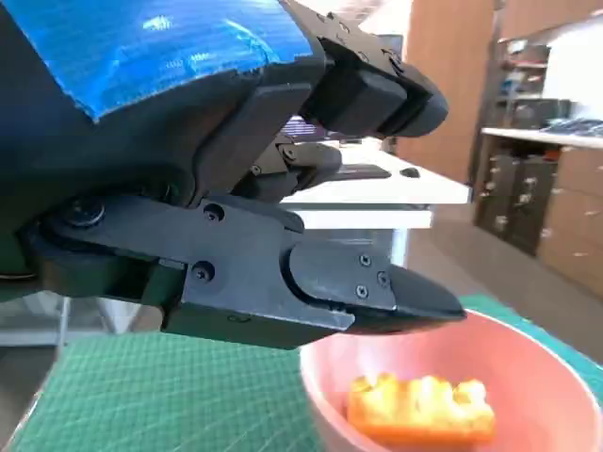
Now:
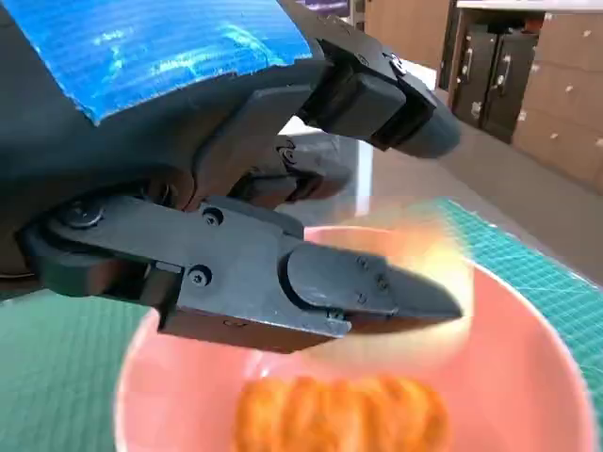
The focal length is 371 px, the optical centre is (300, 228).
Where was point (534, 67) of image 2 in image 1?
[554, 191]
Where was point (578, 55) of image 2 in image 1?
[594, 184]
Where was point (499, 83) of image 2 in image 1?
[522, 201]
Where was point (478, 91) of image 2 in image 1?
[502, 206]
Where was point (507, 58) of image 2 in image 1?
[529, 180]
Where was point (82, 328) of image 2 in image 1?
[204, 356]
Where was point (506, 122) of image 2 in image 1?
[529, 237]
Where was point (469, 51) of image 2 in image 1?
[493, 170]
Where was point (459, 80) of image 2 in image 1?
[483, 194]
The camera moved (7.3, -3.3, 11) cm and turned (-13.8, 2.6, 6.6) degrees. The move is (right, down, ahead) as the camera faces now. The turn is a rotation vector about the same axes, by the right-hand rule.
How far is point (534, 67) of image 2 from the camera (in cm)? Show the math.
In image 1: (554, 191)
Lens distortion: small
Without the rotation = (554, 191) rotated by (13.8, -2.6, -6.6) degrees = (534, 70)
Shift in y = 70 − 67 = 3 px, too small to triangulate
Estimated depth ≈ 177.0 cm
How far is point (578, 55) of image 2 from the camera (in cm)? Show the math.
In image 1: (594, 184)
Lens distortion: small
Without the rotation = (594, 184) rotated by (13.8, -2.6, -6.6) degrees = (575, 57)
Shift in x = 575 − 578 = -3 px, too small to triangulate
Estimated depth ≈ 156.3 cm
